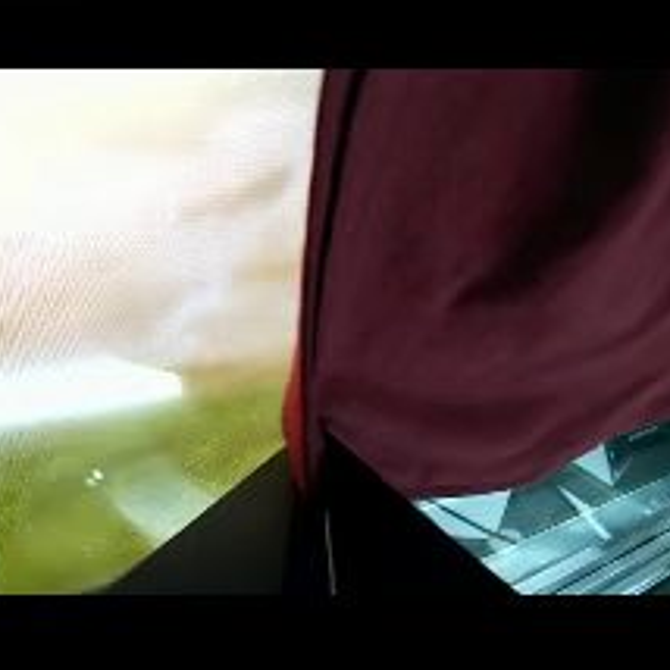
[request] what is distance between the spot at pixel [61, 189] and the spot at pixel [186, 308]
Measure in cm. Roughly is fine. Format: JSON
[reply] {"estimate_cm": 4}
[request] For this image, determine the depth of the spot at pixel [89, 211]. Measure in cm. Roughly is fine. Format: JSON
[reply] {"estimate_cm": 14}
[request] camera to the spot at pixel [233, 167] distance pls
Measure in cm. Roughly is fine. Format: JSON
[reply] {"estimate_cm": 15}
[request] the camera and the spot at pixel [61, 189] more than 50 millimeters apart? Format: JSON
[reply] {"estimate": true}
